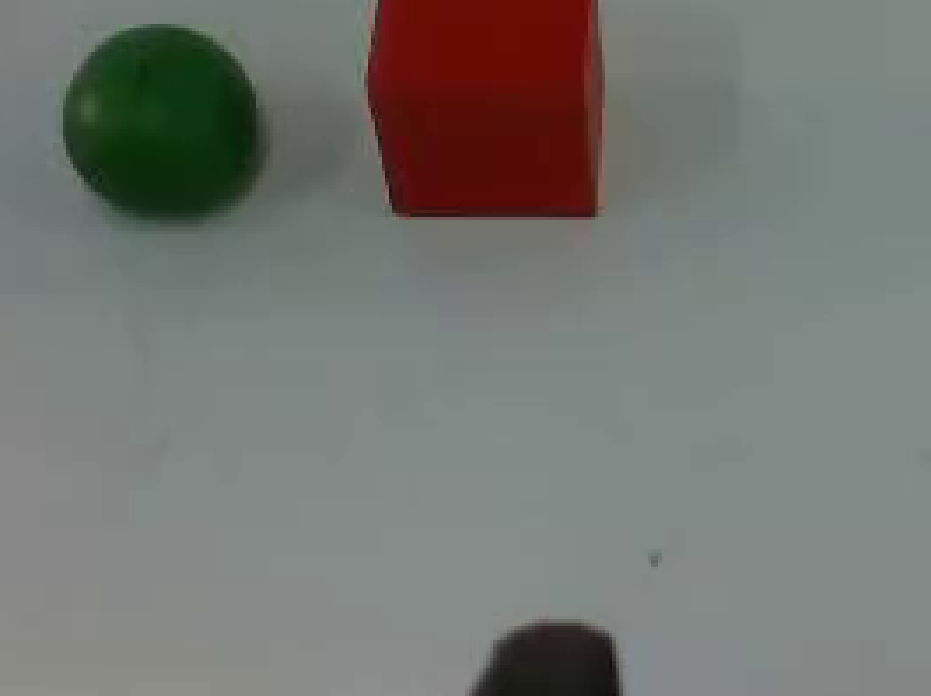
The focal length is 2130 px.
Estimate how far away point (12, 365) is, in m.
0.48
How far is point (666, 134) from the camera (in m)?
0.52
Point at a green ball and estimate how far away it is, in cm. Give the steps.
Pixel: (162, 110)
Endpoints: (64, 120), (257, 120)
Apparent size = 257 − 64 = 193 px
Actual size ≈ 4.2 cm
Distance = focal length × actual size / apparent size = 2130 × 4.2 / 193 = 46.4 cm
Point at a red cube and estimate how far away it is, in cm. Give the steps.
Pixel: (488, 22)
Endpoints: (369, 76), (600, 76)
Apparent size = 600 − 369 = 231 px
Actual size ≈ 5.0 cm
Distance = focal length × actual size / apparent size = 2130 × 5.0 / 231 = 46.1 cm
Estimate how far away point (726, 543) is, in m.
0.45
